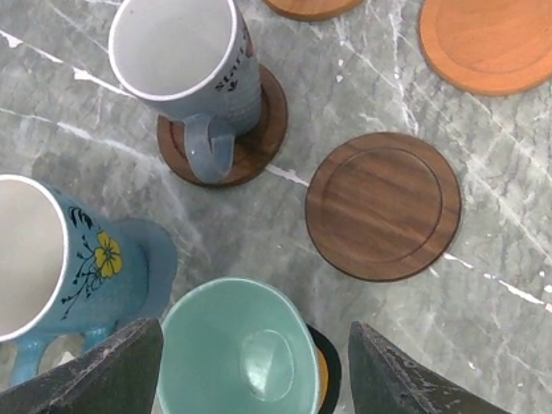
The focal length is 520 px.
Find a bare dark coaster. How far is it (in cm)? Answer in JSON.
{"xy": [383, 207], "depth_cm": 30.4}
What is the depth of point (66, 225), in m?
0.24
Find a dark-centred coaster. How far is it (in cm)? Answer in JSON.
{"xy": [318, 373], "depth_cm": 24.5}
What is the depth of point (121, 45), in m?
0.26
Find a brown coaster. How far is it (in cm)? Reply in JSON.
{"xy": [265, 119], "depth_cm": 32.9}
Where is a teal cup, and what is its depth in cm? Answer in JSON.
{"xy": [242, 369], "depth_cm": 31.3}
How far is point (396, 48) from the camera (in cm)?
31.9
